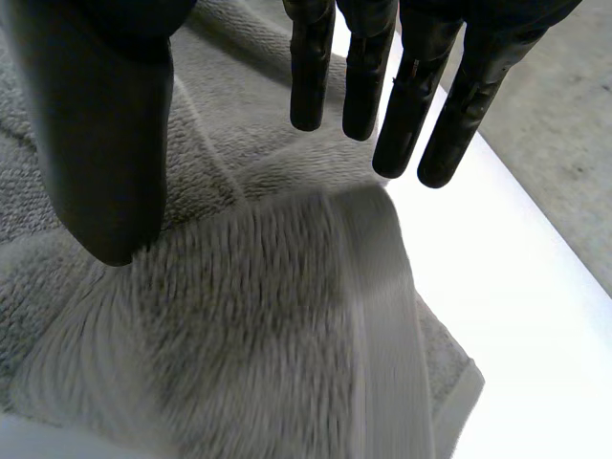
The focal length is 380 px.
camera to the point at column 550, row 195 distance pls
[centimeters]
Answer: 59.7 cm.
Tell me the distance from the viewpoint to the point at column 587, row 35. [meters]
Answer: 0.545 m.
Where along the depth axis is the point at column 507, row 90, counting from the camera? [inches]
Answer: 24.6 in.
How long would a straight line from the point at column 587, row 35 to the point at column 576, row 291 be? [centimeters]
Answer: 37.1 cm.
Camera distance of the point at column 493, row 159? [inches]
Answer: 24.5 in.
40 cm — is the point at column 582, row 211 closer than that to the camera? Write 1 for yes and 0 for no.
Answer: 0
